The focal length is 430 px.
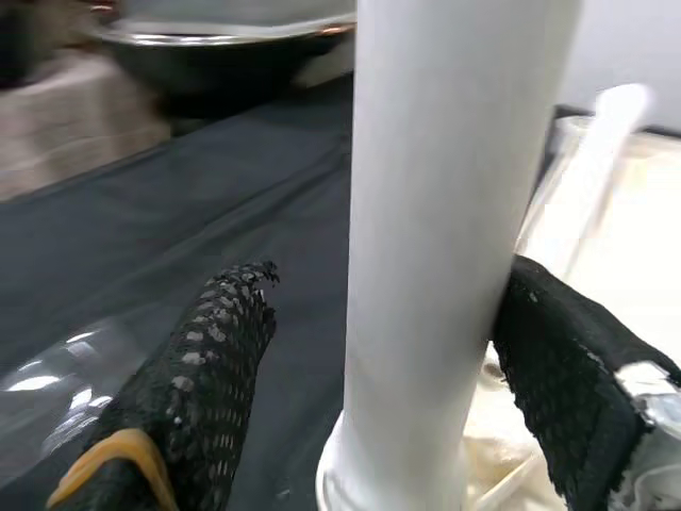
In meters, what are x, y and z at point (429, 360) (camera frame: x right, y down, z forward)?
(0.017, 0.022, 0.084)

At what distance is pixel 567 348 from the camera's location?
0.066 m

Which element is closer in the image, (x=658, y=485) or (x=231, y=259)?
(x=658, y=485)

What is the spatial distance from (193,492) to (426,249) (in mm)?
49

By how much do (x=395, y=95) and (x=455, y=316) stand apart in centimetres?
4.1

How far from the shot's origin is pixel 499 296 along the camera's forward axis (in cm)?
8.2

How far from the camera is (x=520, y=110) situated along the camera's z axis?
6.3 cm

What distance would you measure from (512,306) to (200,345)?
0.056 meters

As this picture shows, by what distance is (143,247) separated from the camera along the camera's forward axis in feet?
1.017

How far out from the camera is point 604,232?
1.002 ft

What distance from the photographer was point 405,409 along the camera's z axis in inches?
3.60

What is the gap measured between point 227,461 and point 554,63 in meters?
0.075

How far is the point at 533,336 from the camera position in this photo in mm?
74

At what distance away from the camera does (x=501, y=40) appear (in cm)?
5.7

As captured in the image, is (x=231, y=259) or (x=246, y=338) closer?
(x=246, y=338)

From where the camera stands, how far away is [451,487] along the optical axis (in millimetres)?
111

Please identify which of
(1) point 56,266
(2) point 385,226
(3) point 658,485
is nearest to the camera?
(3) point 658,485

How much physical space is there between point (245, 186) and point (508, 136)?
347 millimetres

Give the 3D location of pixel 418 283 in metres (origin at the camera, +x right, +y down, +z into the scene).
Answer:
(0.014, 0.006, 0.076)

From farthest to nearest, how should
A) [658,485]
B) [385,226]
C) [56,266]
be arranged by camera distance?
[56,266] > [385,226] > [658,485]

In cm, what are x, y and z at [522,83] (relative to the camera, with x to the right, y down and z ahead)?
(2.6, -2.3, 6.1)

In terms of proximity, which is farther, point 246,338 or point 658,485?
point 246,338

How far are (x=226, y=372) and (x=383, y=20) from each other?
0.187 ft
